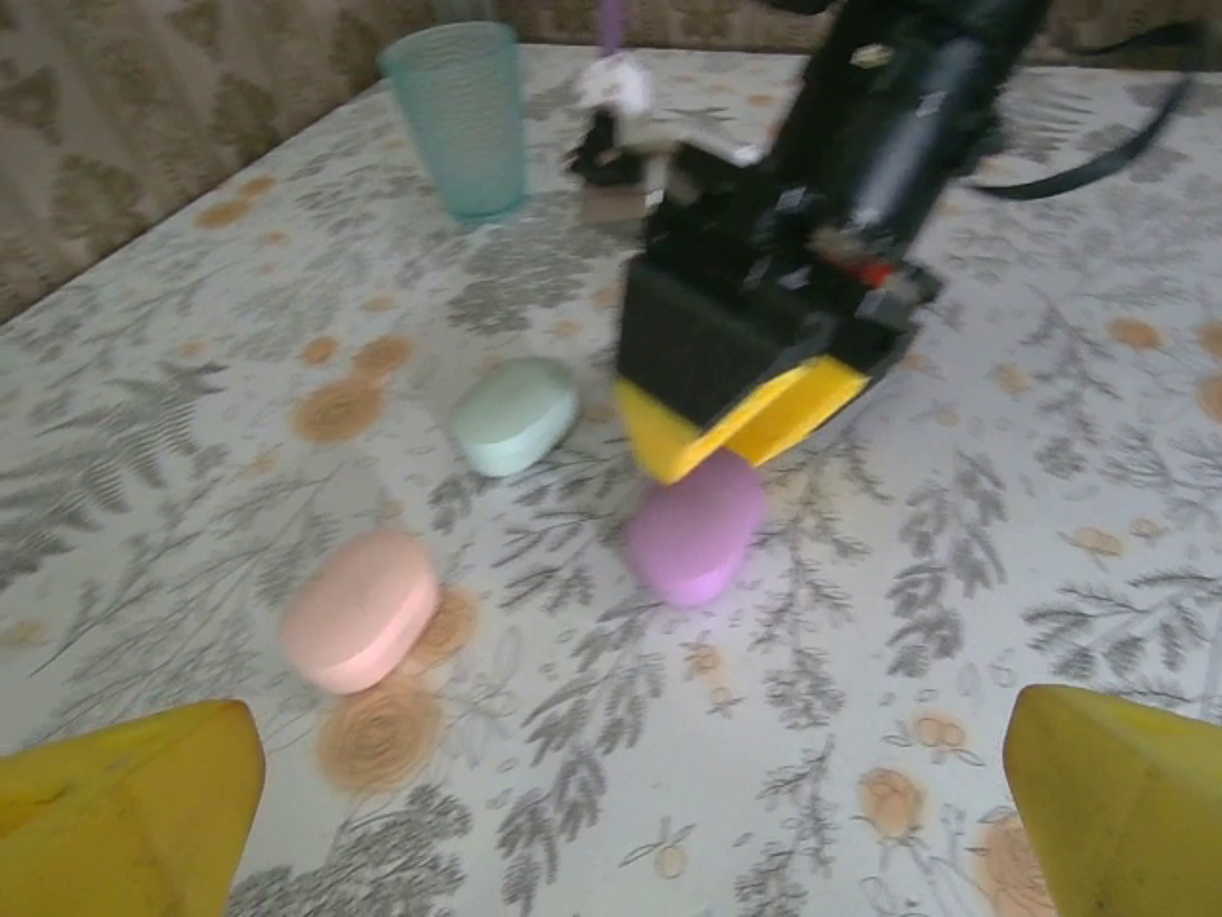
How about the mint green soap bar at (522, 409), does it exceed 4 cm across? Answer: Yes.
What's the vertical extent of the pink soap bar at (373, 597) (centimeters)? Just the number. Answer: 2.7
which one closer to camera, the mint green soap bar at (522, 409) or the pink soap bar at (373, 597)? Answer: pink soap bar
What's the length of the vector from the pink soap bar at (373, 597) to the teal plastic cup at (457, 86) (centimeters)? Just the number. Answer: 29.3
